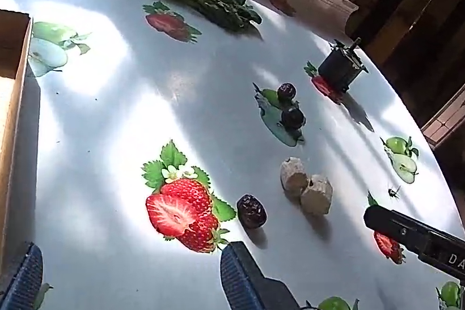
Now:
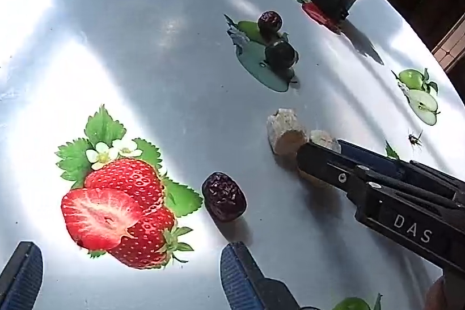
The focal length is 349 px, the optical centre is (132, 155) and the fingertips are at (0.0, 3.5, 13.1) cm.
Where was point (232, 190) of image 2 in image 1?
[258, 206]
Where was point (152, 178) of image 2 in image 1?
[204, 194]
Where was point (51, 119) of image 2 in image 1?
[136, 143]
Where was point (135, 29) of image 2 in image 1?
[190, 86]
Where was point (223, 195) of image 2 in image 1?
[252, 209]
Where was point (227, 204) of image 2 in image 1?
[254, 215]
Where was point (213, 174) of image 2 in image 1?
[245, 195]
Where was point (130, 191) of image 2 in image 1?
[190, 200]
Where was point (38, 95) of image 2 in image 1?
[125, 124]
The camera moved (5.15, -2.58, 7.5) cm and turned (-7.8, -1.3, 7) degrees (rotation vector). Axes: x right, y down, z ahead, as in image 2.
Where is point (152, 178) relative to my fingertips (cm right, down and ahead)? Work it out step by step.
In image 1: (204, 194)
Lens distortion: small
Corrected for the turn = (204, 194) rotated by (7.8, 1.3, -7) degrees = (213, 137)
Disparity in x = 213 − 152 = 61 px
Pixels from centre = 213 − 132 = 81 px
Depth = (focal length × move right − pixels from centre × move ahead) / disparity = (349 × 5.15 − 81 × 7.5) / 61 = (1797.35 − 607.5) / 61 = 1189.85 / 61 = 19.5 cm
Right of the camera = (x − centre x) × depth / focal length = (152 − 132) × 19.5 / 349 = 1.1 cm
Down from the camera = (y − centre y) × depth / focal length = (178 − 155) × 19.5 / 349 = 1.3 cm
Offset = (right, down, depth) − fingertips = (1.1, 1.3, 19.5) − (0.0, 3.5, 13.1) = (1.1, -2.2, 6.4) cm
Would closing now pinch that exact spot? no
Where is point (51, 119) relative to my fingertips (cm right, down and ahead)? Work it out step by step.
In image 1: (136, 143)
Lens distortion: small
Corrected for the turn = (136, 143) rotated by (7.8, 1.3, -7) degrees = (140, 94)
Disparity in x = 140 − 51 = 89 px
Pixels from centre = 140 − 132 = 8 px
Depth = (focal length × move right − pixels from centre × move ahead) / disparity = (349 × 5.15 − 8 × 7.5) / 89 = (1797.35 − 60) / 89 = 1737.35 / 89 = 19.5 cm
Right of the camera = (x − centre x) × depth / focal length = (51 − 132) × 19.5 / 349 = -4.5 cm
Down from the camera = (y − centre y) × depth / focal length = (119 − 155) × 19.5 / 349 = -2.0 cm
Offset = (right, down, depth) − fingertips = (-4.5, -2.0, 19.5) − (0.0, 3.5, 13.1) = (-4.5, -5.5, 6.4) cm
Would closing now pinch that exact spot? no
